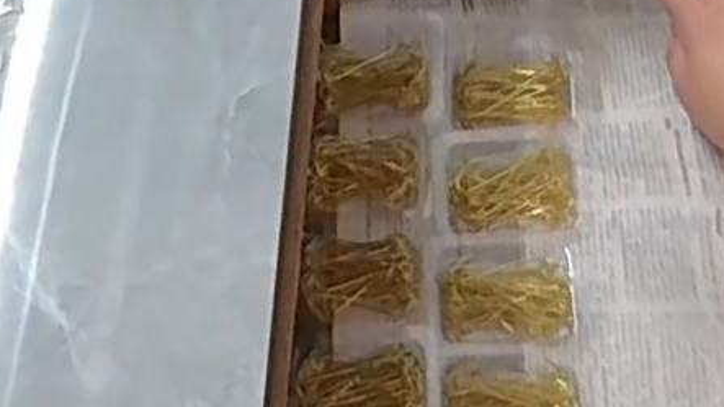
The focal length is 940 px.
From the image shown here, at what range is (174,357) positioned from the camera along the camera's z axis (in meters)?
0.357

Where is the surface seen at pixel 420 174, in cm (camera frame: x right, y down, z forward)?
(3.7, -1.9, 60.0)

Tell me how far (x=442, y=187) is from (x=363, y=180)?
1.99 inches

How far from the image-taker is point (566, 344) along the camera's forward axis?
21.84 inches

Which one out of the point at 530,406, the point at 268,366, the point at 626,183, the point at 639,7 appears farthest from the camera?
the point at 639,7

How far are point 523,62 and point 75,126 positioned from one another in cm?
33.8

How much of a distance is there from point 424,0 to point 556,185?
0.550 feet

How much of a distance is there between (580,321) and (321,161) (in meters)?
0.190

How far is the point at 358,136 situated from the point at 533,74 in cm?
12.1

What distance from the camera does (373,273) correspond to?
0.573 meters

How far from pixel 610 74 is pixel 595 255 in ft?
0.440

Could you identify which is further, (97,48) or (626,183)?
(626,183)

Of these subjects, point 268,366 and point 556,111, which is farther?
point 556,111

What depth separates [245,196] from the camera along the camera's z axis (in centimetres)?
37.8

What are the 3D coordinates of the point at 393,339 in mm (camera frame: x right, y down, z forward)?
(18, 81, 564)

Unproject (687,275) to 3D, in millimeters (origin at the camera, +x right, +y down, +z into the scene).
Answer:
(195, 43, 570)

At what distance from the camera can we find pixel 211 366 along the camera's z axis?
354 mm

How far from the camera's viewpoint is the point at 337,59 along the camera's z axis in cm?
62.6

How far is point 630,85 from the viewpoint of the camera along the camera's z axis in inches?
24.76

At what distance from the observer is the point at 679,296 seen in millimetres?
565

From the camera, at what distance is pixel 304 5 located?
416mm

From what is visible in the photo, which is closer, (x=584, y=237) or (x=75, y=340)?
(x=75, y=340)

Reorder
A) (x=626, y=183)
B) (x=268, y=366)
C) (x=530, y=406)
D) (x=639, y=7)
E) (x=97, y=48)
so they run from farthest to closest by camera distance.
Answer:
(x=639, y=7)
(x=626, y=183)
(x=530, y=406)
(x=97, y=48)
(x=268, y=366)
